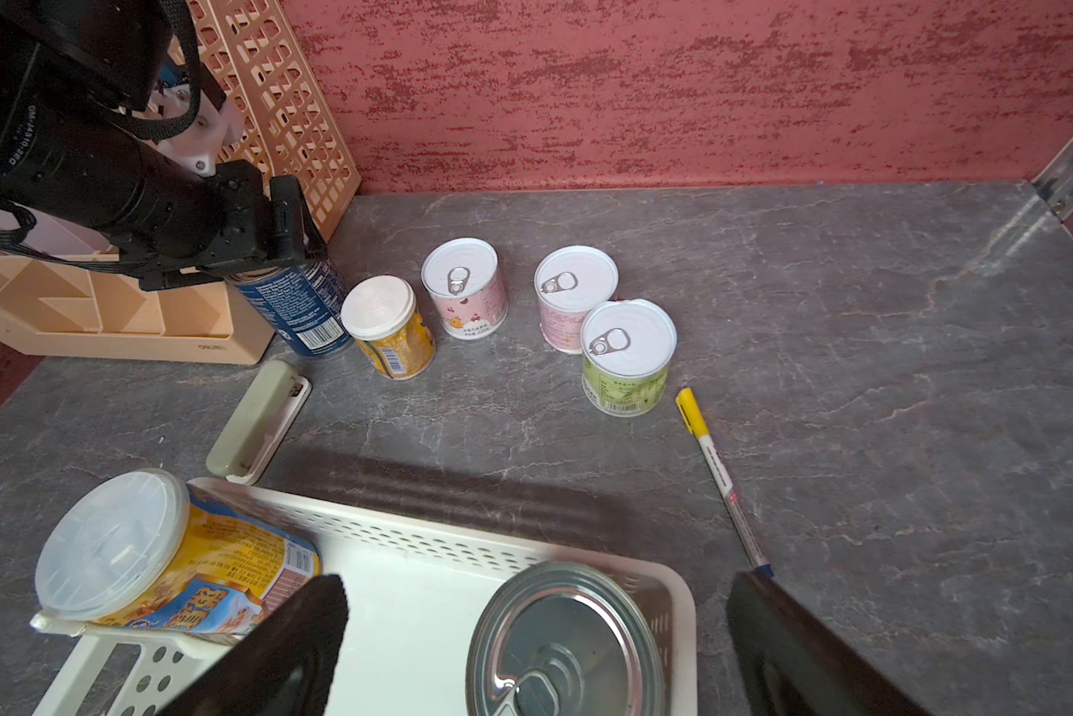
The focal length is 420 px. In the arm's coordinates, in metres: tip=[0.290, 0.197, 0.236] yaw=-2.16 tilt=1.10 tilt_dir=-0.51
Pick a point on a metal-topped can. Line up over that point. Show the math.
Metal-topped can: at (564, 661)
Where the gripper would land: (571, 644)
Offset right in the picture ≈ -0.004 m
Offset up in the picture ≈ -0.006 m
Picture right, in the arm's axes = (cos(yaw), sin(yaw)) = (cos(-2.16), sin(-2.16)) = (-0.556, -0.831)
Picture up, in the arm's axes = (-sin(yaw), cos(yaw)) = (0.831, -0.556)
Move = offset right · picture right + offset up · picture up = -0.004 · (-0.556, -0.831) + (-0.006) · (0.831, -0.556) = (-0.003, 0.007) m
New position = tip + move = (0.290, 0.197) + (-0.003, 0.007) = (0.287, 0.204) m
Distance to move = √((-0.003)² + 0.007²) = 0.008 m
Lined up already (within 0.02 m)? 0.008 < 0.02, so yes
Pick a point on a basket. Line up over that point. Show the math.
Basket: at (420, 571)
Where the gripper would land: (571, 644)
Offset right in the picture ≈ -0.119 m
Offset up in the picture ≈ 0.050 m
Picture right, in the arm's axes = (cos(yaw), sin(yaw)) = (cos(-2.16), sin(-2.16)) = (-0.556, -0.831)
Picture up, in the arm's axes = (-sin(yaw), cos(yaw)) = (0.831, -0.556)
Move = offset right · picture right + offset up · picture up = -0.119 · (-0.556, -0.831) + 0.050 · (0.831, -0.556) = (0.108, 0.071) m
New position = tip + move = (0.290, 0.197) + (0.108, 0.071) = (0.398, 0.268) m
Distance to move = √(0.108² + 0.071²) = 0.129 m
Lined up already (within 0.02 m)? 0.129 ≥ 0.02, so no
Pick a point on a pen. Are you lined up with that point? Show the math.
Pen: at (687, 404)
Where the gripper would land: (571, 644)
Offset right in the picture ≈ 0.099 m
Offset up in the picture ≈ 0.166 m
Picture right, in the arm's axes = (cos(yaw), sin(yaw)) = (cos(-2.16), sin(-2.16)) = (-0.556, -0.831)
Picture up, in the arm's axes = (-sin(yaw), cos(yaw)) = (0.831, -0.556)
Move = offset right · picture right + offset up · picture up = 0.099 · (-0.556, -0.831) + 0.166 · (0.831, -0.556) = (0.083, -0.175) m
New position = tip + move = (0.290, 0.197) + (0.083, -0.175) = (0.373, 0.022) m
Distance to move = √(0.083² + (-0.175)²) = 0.194 m
Lined up (within 0.02 m)? 0.194 ≥ 0.02, so no
